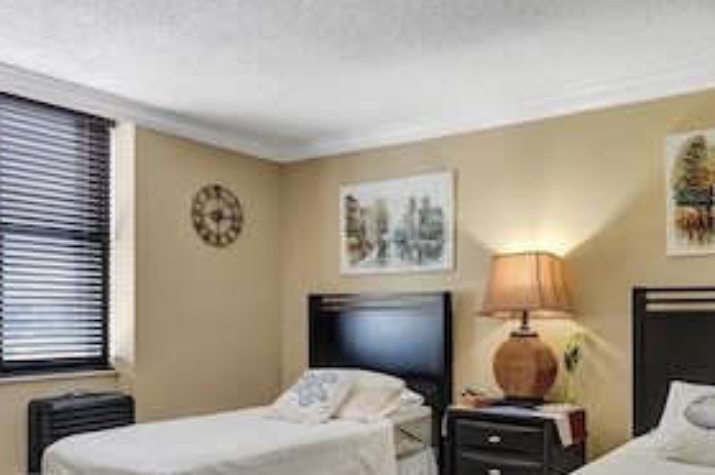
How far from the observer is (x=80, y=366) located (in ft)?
14.2

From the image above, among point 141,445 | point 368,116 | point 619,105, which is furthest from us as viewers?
point 368,116

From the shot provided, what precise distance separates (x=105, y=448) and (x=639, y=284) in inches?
111

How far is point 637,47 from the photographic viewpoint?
11.0 feet

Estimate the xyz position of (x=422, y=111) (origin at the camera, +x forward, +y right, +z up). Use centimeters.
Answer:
(451, 44, 78)

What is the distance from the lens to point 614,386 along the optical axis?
146 inches

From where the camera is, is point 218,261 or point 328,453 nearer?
point 328,453

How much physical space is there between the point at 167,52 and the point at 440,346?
2.26m

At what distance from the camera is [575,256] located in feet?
13.0

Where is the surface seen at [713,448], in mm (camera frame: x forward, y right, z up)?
(2389, 1330, -786)

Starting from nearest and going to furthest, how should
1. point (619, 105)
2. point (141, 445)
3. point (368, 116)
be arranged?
point (141, 445)
point (619, 105)
point (368, 116)

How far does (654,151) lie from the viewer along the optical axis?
369 cm

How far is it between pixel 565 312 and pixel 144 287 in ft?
8.59

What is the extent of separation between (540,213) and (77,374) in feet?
9.65

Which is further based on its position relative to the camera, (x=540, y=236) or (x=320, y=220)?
(x=320, y=220)

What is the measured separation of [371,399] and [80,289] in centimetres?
194

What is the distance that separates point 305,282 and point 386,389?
1.47 m

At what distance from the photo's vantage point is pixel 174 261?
4.72 m

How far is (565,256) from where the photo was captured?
399 cm

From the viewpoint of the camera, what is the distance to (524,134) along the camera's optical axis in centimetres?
426

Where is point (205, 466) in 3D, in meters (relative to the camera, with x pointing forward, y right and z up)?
(2.85, -0.62, -0.96)

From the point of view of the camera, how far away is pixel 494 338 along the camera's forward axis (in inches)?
167

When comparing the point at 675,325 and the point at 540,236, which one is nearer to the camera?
the point at 675,325
